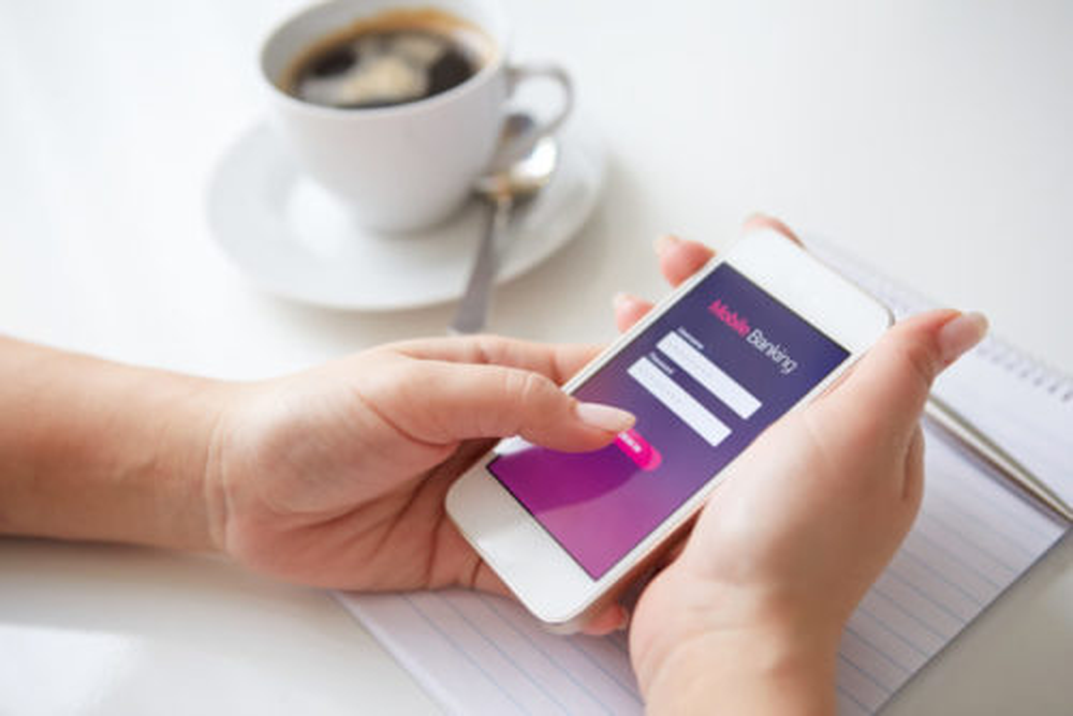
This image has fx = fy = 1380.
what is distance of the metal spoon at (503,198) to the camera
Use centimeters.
49.4
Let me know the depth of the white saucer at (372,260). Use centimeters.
47.9
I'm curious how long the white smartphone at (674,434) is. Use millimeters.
122
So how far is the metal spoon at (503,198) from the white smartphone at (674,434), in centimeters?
15.0
